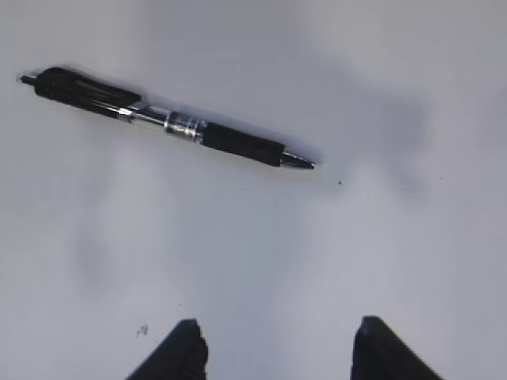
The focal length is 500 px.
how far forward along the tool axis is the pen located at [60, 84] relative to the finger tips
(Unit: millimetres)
around 151 millimetres
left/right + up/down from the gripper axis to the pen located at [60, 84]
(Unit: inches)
left 3.9 inches, then up 1.4 inches
